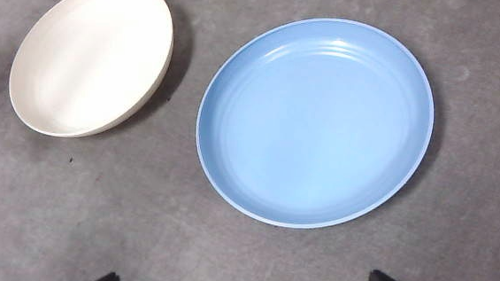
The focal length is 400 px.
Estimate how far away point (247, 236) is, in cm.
34.6
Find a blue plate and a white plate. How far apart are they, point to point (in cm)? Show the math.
Blue plate: at (316, 121), depth ≈ 36.1 cm
White plate: at (91, 57), depth ≈ 46.4 cm
Difference in the image plane ≈ 25.8 cm
Depth difference = 46.4 - 36.1 = 10.3 cm
Total distance = √(difference in the image plane² + depth difference²) = √(25.8² + 10.3²) = 27.8 cm
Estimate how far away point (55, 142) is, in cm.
44.2
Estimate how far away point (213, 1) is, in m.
0.451
